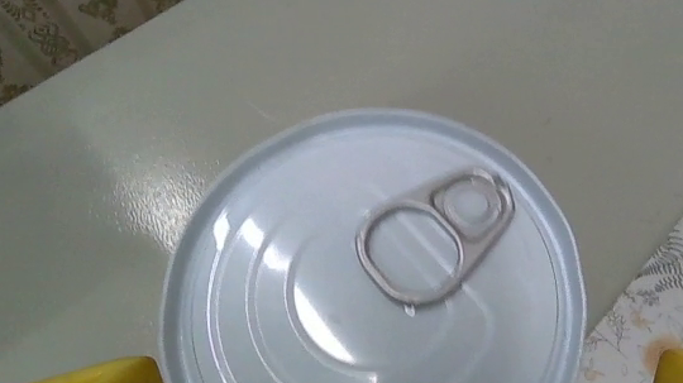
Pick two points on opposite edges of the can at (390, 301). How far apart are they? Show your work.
Real size ≈ 12.7 cm
Endpoints: (163, 301), (584, 301)
Size in the image = 584 − 163 = 421 px
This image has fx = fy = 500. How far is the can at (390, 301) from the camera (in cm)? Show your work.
Distance from the camera = focal length × real size ÷ size in the image = 500 × 12.7 ÷ 421 = 15.1 cm
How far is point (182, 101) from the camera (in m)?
0.188
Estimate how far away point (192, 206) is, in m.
0.167
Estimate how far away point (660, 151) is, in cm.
17.4
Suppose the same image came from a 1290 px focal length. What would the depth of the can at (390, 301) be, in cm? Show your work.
Distance from the camera = focal length × real size ÷ size in the image = 1290 × 12.7 ÷ 421 = 38.9 cm
